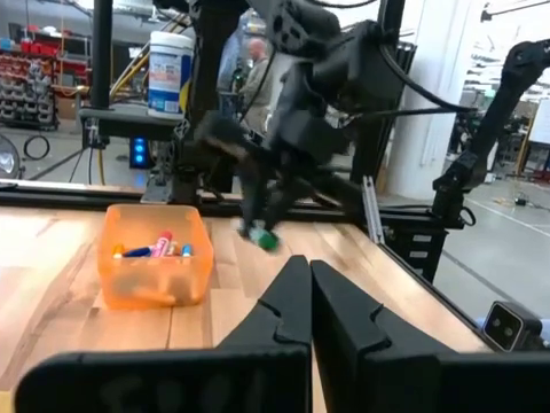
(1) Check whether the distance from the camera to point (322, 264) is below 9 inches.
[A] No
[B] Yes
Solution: B
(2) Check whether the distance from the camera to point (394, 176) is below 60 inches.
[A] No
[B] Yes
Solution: A
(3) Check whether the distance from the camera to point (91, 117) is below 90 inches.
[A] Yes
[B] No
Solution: A
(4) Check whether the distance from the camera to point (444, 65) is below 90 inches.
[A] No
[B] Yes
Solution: A
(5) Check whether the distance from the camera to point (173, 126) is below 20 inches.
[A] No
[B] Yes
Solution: A
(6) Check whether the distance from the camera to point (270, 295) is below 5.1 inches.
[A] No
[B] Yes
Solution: B
